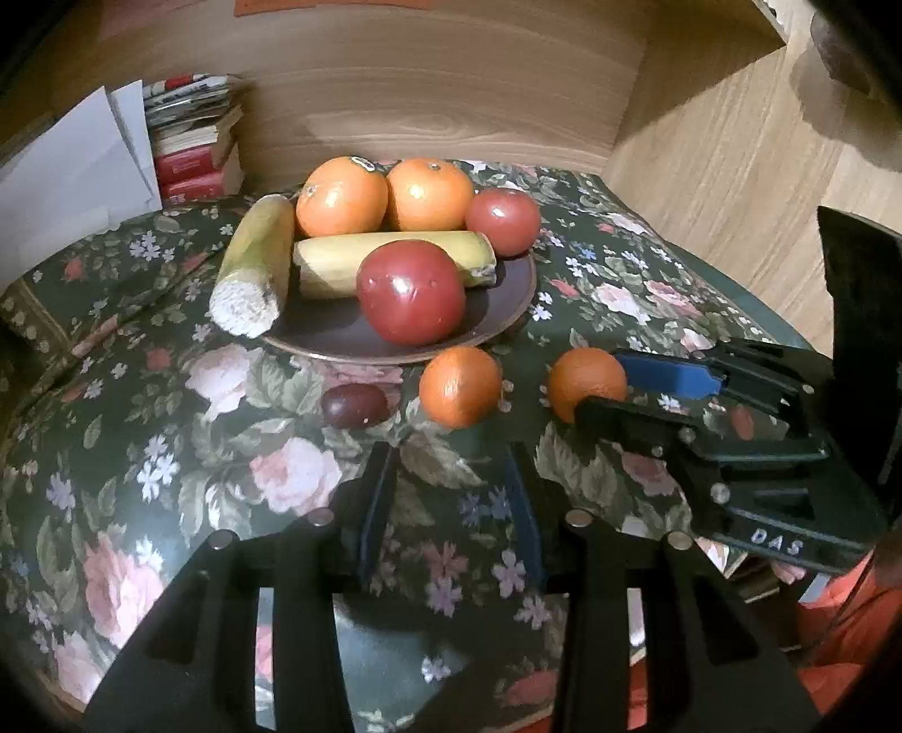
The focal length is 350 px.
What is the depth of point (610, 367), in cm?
13.8
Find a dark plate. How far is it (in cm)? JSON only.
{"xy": [507, 316], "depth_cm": 17.6}
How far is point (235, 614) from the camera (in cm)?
4.8
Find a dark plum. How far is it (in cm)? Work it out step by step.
Pixel: (355, 405)
Edge pixels: (322, 411), (388, 402)
Span in the image = sqrt((388 - 322)**2 + (411 - 402)**2) = 67 px
Real span ~ 2.7 cm
Depth = focal length * real span / span in the image = 350 * 2.7 / 67 = 14.1 cm
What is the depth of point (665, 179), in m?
0.354
